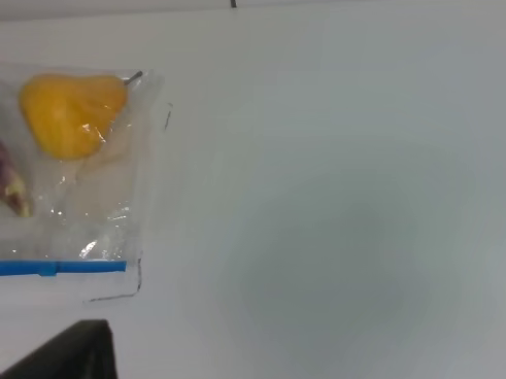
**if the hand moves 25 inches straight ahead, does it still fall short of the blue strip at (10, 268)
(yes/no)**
no

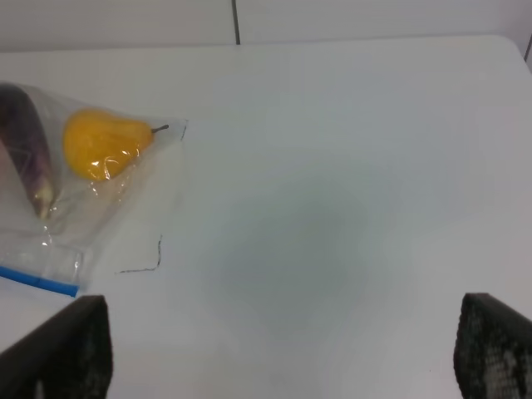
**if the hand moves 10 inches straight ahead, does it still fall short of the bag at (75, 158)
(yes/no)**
yes

